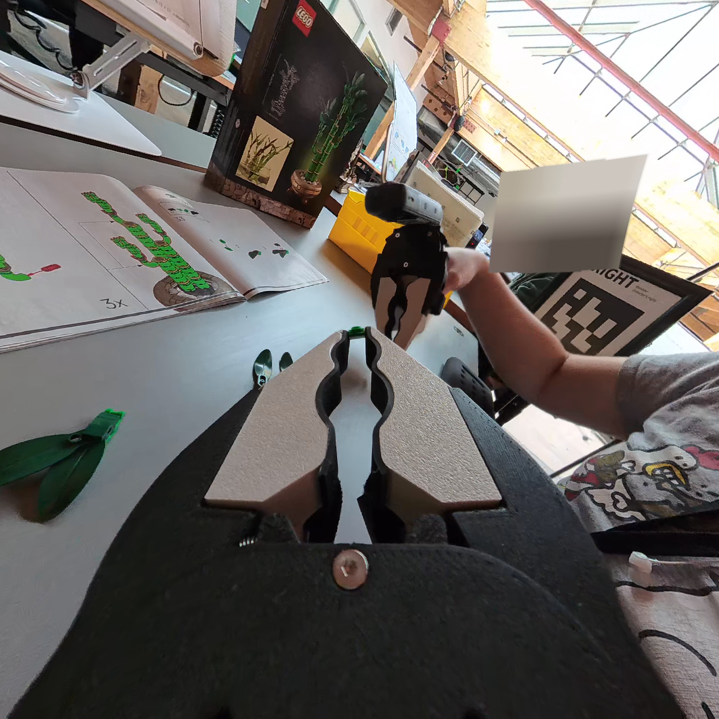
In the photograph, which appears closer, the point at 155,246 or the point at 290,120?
the point at 155,246

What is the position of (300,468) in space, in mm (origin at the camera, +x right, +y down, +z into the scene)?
(-14, 26, 71)

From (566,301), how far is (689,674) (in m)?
0.646

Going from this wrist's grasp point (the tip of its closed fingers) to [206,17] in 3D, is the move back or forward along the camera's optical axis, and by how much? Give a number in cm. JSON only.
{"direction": "forward", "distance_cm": 20.5}

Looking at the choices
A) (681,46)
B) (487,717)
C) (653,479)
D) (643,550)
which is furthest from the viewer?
(681,46)

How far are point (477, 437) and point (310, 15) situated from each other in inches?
21.13

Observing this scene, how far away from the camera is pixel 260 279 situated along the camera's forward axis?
347mm

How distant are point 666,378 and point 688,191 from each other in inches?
274.10

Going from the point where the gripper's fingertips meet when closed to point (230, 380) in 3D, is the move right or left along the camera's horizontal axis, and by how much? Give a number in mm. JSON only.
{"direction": "left", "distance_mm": 97}

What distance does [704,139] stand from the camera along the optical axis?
437.0 centimetres

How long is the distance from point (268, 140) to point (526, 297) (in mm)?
793

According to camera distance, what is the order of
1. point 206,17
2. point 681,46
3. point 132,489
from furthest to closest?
point 681,46 → point 206,17 → point 132,489

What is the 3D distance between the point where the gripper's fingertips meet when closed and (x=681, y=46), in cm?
792.3

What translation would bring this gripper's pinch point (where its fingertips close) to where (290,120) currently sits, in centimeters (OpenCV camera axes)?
(-10.1, -33.5, 28.9)

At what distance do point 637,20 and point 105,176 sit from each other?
7945 mm

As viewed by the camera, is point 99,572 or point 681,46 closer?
point 99,572

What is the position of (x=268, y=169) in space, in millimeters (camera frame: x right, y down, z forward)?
(-143, -299, 476)

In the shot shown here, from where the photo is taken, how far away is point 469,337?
2.498 feet

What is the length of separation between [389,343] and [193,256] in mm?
264

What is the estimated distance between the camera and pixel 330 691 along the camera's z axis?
3.9 cm

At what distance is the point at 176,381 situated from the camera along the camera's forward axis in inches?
7.91

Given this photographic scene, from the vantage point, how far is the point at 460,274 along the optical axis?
37.7 centimetres

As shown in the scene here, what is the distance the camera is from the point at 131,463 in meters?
0.154

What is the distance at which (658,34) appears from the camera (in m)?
4.544

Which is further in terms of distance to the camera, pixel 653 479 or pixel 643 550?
pixel 653 479

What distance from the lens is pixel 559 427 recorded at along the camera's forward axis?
3.229 metres

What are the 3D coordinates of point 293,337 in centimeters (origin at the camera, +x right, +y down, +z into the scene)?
(-7.0, -2.3, 31.5)
